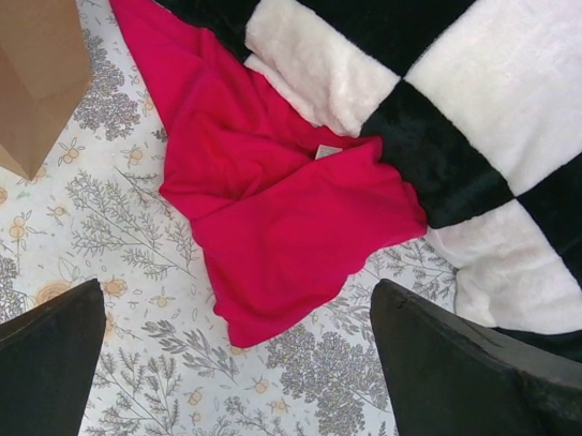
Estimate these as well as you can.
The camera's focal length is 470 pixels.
Estimate how far the point at column 93, row 129 lies from the point at column 250, row 48 in the physical scene. Use meters.

0.176 meters.

What's the depth of the point at column 97, row 147 in this frame? Use meters.

0.441 meters.

How far away does the point at column 486, row 31 sit from the point where this was shot? Use meters.

0.396 meters.

What's the depth of the point at column 93, row 129 in this frame? Use meters.

0.443 meters.

More than 0.71 meters between the camera and the point at column 6, row 208? True or false?

False.

Is the point at column 53, row 285 less than 0.2 meters from the camera? True or false?

False.

